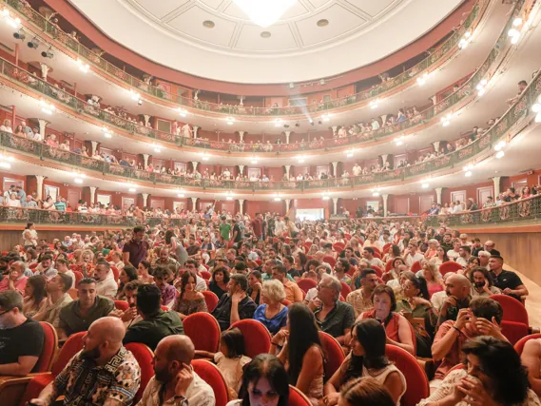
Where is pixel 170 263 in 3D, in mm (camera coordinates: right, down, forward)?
(-1592, 970, 5378)

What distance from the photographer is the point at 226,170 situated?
2772 cm

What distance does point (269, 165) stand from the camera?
2916 cm

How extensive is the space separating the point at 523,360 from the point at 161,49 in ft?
89.9

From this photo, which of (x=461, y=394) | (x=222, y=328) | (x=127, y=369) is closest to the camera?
(x=461, y=394)

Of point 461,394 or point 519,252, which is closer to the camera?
point 461,394

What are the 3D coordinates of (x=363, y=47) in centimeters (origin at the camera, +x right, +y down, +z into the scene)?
(700, -1171, 2527)

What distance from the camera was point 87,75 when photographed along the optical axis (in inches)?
733

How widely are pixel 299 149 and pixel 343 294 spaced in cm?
2254

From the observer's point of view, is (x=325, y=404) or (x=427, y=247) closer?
(x=325, y=404)

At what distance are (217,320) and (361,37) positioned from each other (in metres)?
26.6

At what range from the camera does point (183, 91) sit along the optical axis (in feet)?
87.1

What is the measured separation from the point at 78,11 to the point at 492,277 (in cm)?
2303

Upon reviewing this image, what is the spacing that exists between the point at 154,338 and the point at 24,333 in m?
1.07

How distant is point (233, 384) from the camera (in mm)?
2684

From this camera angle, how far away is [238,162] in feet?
92.0

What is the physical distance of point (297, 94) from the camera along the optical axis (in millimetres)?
28775

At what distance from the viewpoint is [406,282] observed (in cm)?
382

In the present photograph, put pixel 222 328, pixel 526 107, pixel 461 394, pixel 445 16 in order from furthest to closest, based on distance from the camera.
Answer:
pixel 445 16
pixel 526 107
pixel 222 328
pixel 461 394

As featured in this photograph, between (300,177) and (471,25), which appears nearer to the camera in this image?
(471,25)

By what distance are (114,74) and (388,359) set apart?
73.7 ft

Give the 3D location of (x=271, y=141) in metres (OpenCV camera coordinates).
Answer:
(0.09, -5.41, 29.45)

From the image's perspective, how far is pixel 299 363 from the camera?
2.39 meters
